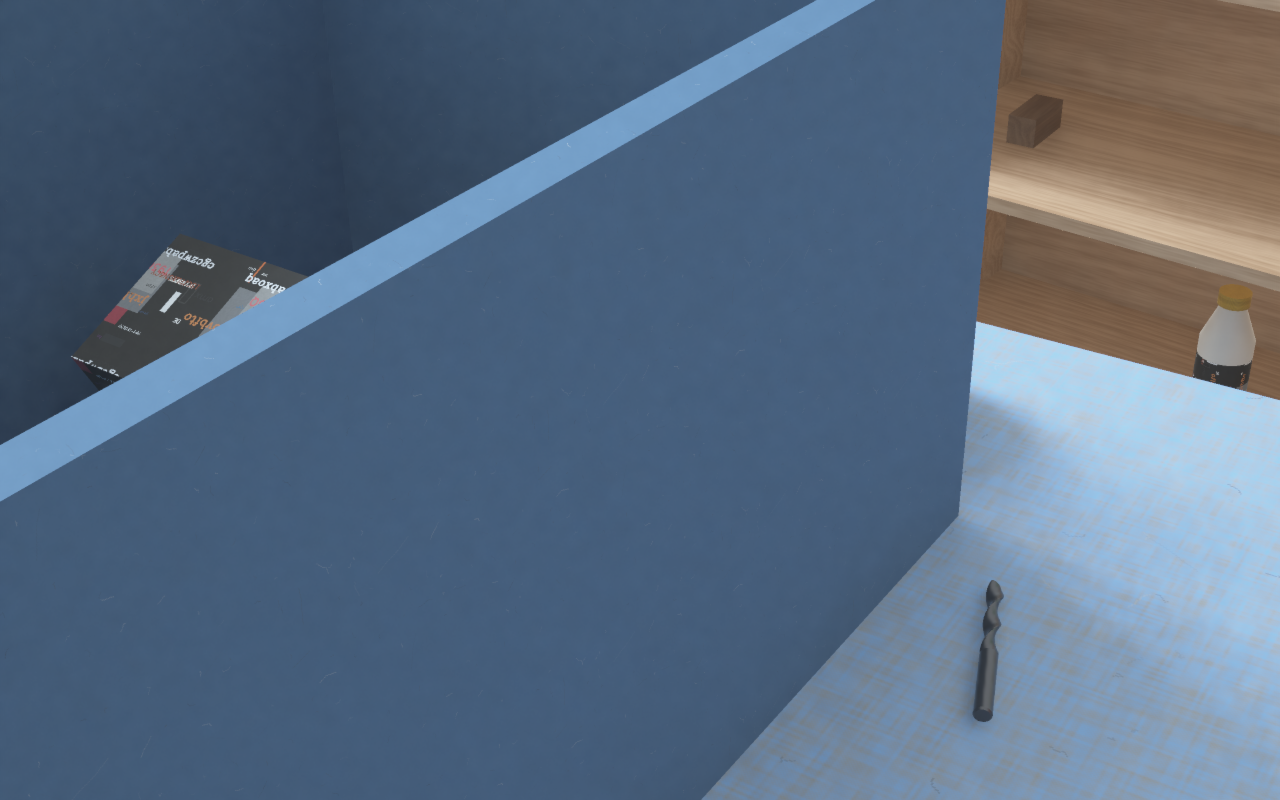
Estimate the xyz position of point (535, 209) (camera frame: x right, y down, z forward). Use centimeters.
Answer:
(-2.2, -3.9, 34.7)

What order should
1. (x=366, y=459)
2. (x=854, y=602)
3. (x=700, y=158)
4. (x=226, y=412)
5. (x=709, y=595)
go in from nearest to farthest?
1. (x=226, y=412)
2. (x=366, y=459)
3. (x=700, y=158)
4. (x=709, y=595)
5. (x=854, y=602)

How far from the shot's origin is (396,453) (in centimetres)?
33.1

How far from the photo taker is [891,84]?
0.471 metres

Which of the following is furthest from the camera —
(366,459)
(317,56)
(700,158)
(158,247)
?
(317,56)

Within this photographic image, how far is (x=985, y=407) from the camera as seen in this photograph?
0.689 metres

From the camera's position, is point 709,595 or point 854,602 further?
point 854,602

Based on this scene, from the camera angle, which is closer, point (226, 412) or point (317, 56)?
point (226, 412)

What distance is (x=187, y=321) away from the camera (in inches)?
22.09

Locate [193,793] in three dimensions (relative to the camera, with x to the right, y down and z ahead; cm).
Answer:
(-8.2, 7.2, 31.0)

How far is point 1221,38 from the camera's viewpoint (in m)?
1.696

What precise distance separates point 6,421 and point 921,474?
32.8 centimetres

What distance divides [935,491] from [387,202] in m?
0.266

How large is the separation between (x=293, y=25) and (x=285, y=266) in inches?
3.94

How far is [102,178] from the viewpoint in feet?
2.009

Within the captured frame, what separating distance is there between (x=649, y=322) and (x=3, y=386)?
30.8 centimetres

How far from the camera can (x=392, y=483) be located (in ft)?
1.092

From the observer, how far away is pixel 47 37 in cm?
57.6

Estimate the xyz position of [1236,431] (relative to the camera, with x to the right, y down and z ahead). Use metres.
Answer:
(0.237, 0.013, 0.669)

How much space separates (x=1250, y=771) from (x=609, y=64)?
320mm

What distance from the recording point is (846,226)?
473mm

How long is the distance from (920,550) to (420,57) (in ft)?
0.892

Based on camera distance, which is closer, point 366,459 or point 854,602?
point 366,459
